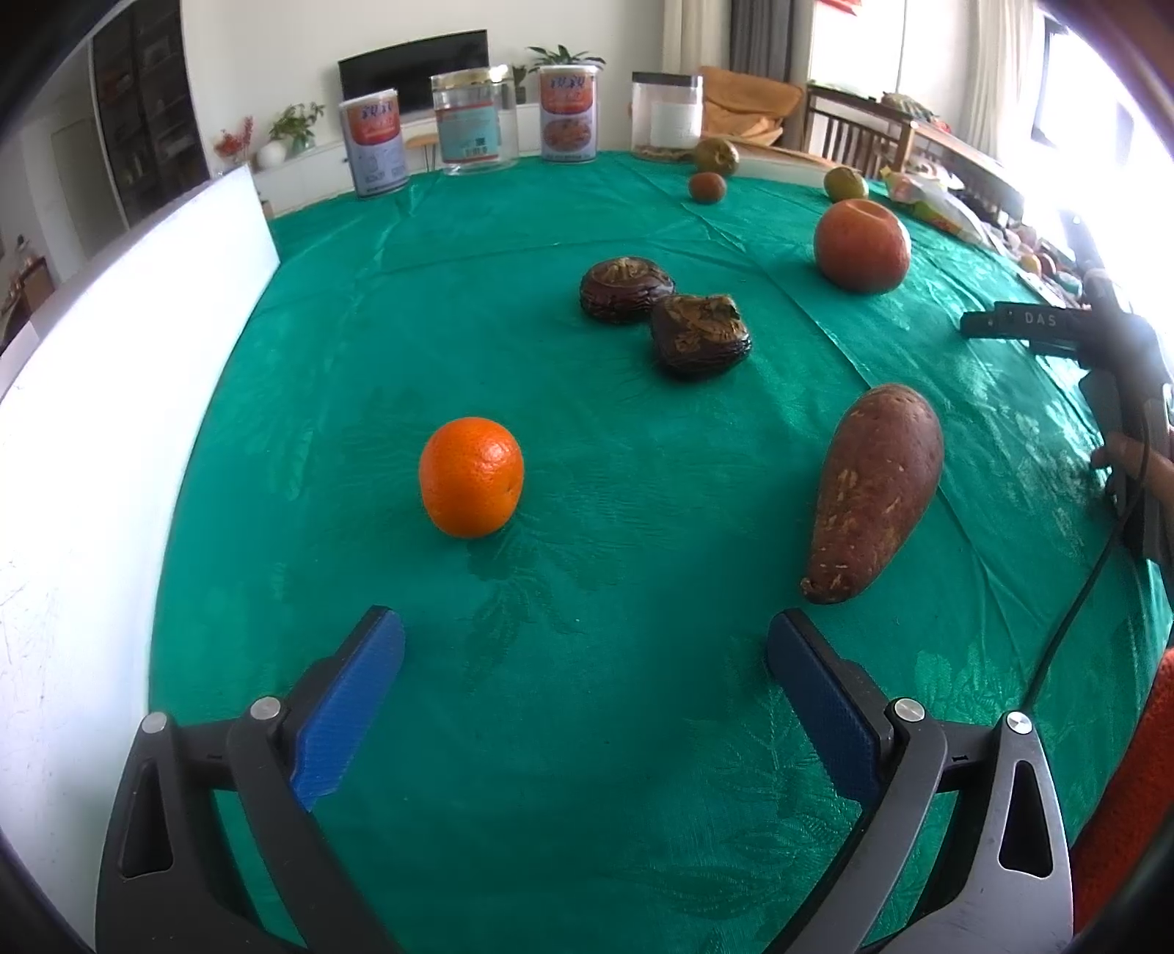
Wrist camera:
Q1. If the brown sweet potato were nudged away from the picture's centre line, which way would it travel, left or right? Answer in JSON.
A1. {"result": "right"}

Q2. If the camera were pointing due north, would the red apple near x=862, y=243 be east or west of the orange near x=470, y=465? Answer in JSON.
A2. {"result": "east"}

Q3. A robot reported the brown sweet potato as the less distant object compared with the red apple. Was that report accurate? Answer in JSON.
A3. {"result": "yes"}

Q4. Of the statements the orange near x=470, y=465 is nearer or the red apple is nearer, regarding closeness to the lens, which one holds? Answer in JSON.
A4. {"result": "the orange is nearer"}

Q5. Which way, left or right in the image, would the orange near x=470, y=465 be shoved if the red apple were pushed straight into it? Answer in JSON.
A5. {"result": "left"}

Q6. Suppose each object is pasted where the other one was. Is the brown sweet potato now to the left or right of the dark wrinkled fruit near x=698, y=336? Answer in JSON.
A6. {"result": "left"}

